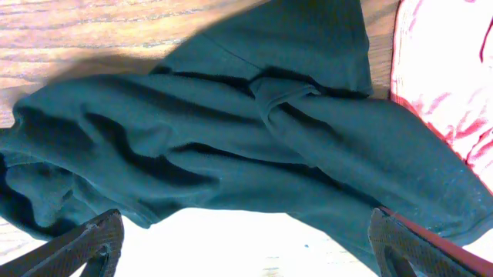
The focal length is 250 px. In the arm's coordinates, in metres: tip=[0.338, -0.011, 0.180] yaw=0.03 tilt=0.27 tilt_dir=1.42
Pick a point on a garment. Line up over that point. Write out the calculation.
Garment: pixel (446, 69)
Spot straight below the gripper: (237, 144)
Error right in the image: about 0.225 m
Error up in the image: about 0.078 m
Image right, in the arm's axes = (cos(yaw), sin(yaw)) = (cos(0.03), sin(0.03)) = (1.000, 0.030)
Image up, in the arm's axes = (-sin(yaw), cos(yaw)) = (-0.030, 1.000)
Move = error right * image right + error up * image up = 0.225 * (1.000, 0.030) + 0.078 * (-0.030, 1.000) = (0.223, 0.085) m
Target = tip + move = (0.338, -0.011) + (0.223, 0.085) = (0.561, 0.074) m
Length of the move = sqrt(0.223^2 + 0.085^2) = 0.239 m
Lined up already (within 0.02 m)? 0.239 >= 0.02, so no
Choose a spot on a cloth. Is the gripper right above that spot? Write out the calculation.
Cloth: pixel (248, 185)
Spot straight below the gripper: (237, 144)
Error right in the image: about 0.013 m
Error up in the image: about -0.048 m
Image right, in the arm's axes = (cos(yaw), sin(yaw)) = (cos(0.03), sin(0.03)) = (1.000, 0.030)
Image up, in the arm's axes = (-sin(yaw), cos(yaw)) = (-0.030, 1.000)
Move = error right * image right + error up * image up = 0.013 * (1.000, 0.030) + (-0.048) * (-0.030, 1.000) = (0.014, -0.048) m
Target = tip + move = (0.338, -0.011) + (0.014, -0.048) = (0.352, -0.059) m
Length of the move = sqrt(0.014^2 + (-0.048)^2) = 0.050 m
Lined up (within 0.02 m)? 0.050 >= 0.02, so no
